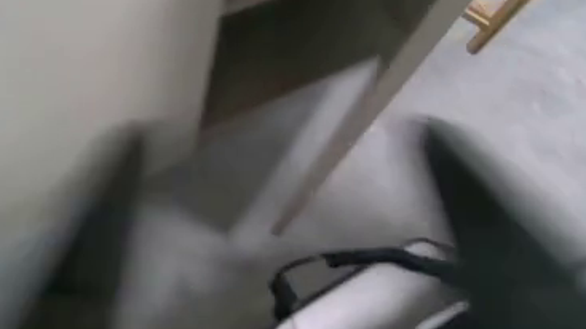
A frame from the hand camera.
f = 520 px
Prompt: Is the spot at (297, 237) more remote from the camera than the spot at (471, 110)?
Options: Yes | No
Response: No

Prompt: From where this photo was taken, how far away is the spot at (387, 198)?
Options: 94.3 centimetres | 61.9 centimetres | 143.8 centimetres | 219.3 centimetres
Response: 94.3 centimetres

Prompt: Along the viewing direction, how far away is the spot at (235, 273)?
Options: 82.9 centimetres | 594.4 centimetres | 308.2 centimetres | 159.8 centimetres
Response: 82.9 centimetres

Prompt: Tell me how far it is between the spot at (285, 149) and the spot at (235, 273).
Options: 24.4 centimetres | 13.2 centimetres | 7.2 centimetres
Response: 24.4 centimetres

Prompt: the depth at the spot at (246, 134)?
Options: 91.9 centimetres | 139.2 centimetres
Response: 91.9 centimetres

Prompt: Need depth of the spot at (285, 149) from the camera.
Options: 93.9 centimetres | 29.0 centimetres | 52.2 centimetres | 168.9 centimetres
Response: 93.9 centimetres

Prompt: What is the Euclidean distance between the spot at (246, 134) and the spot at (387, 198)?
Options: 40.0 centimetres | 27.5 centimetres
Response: 27.5 centimetres

